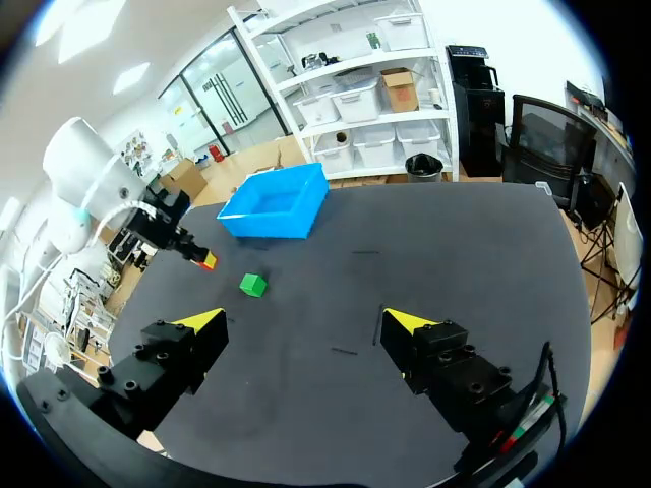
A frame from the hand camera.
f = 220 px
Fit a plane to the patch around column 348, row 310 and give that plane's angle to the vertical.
~90°.
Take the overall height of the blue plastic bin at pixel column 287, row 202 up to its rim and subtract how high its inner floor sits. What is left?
~0.068 m.
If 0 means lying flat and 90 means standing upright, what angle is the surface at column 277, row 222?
~88°.
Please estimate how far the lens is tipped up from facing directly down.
~45°.
